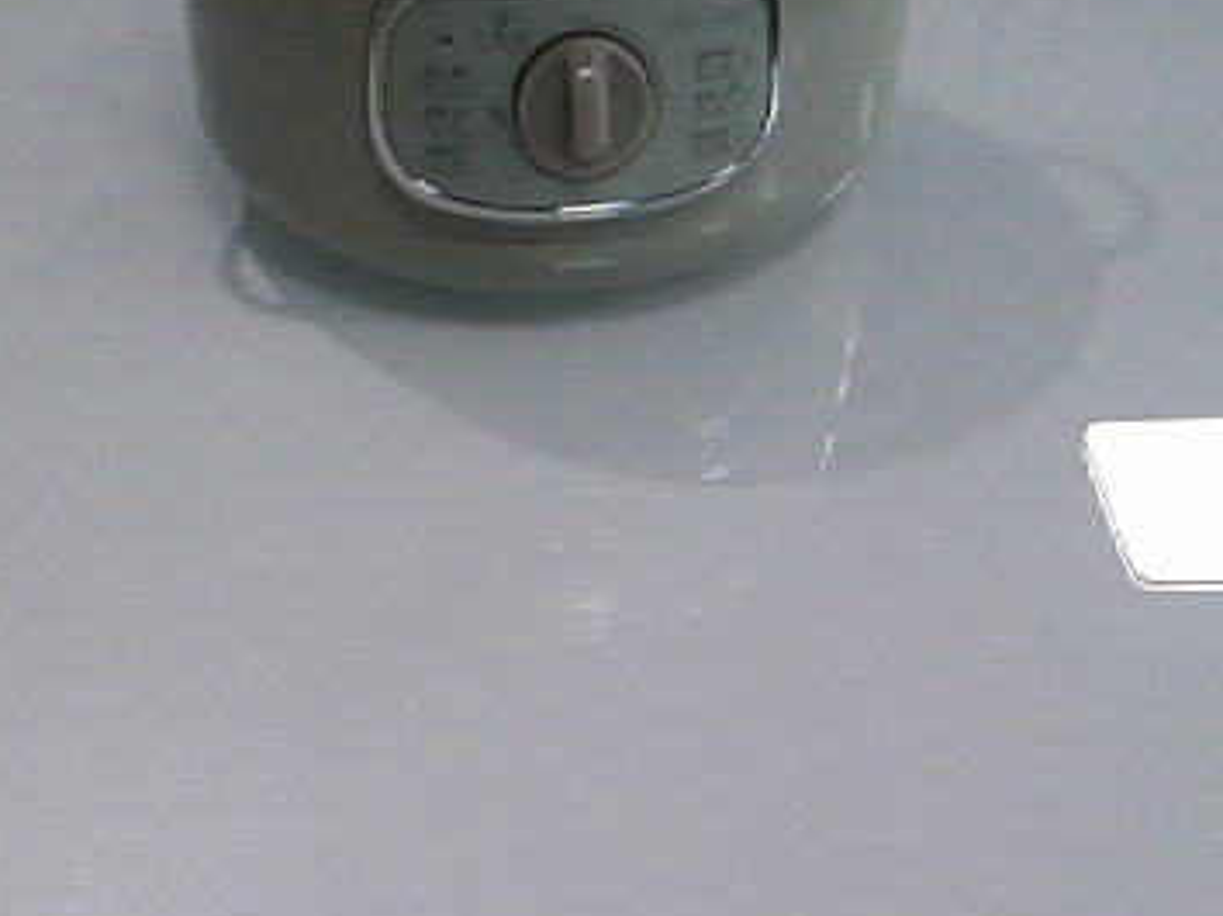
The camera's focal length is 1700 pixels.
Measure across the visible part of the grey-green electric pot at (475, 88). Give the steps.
Physical size ≈ 22.7 cm
Opposite edges: (198, 89), (889, 89)
Size in pixels = 889 − 198 = 691 px
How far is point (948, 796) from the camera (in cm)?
41.8
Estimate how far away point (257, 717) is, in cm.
44.5
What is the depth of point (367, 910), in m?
0.399
